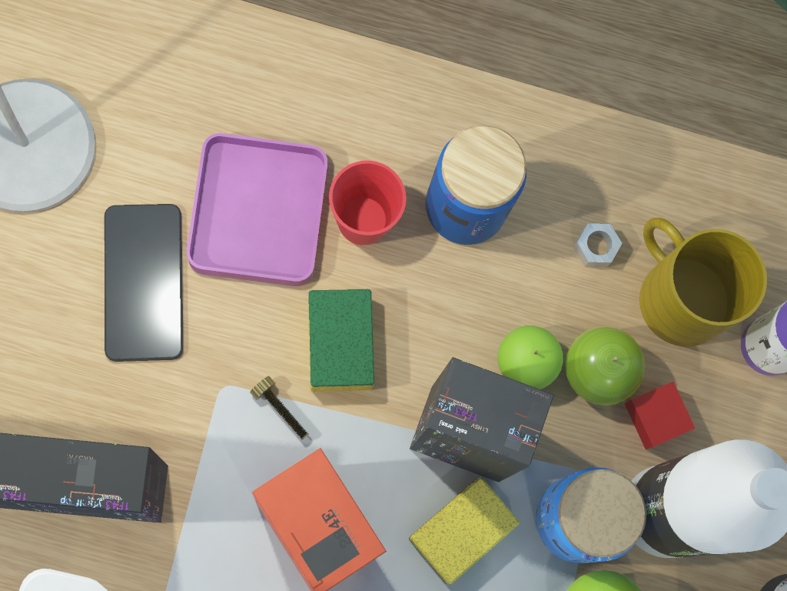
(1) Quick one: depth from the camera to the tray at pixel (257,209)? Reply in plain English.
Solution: About 4.5 ft from the camera.
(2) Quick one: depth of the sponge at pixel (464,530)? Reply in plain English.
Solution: About 4.3 ft from the camera.
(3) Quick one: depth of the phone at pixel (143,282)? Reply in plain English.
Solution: About 4.4 ft from the camera.
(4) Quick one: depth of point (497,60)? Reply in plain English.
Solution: About 7.6 ft from the camera.
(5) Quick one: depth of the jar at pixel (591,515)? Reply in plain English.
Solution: About 4.0 ft from the camera.
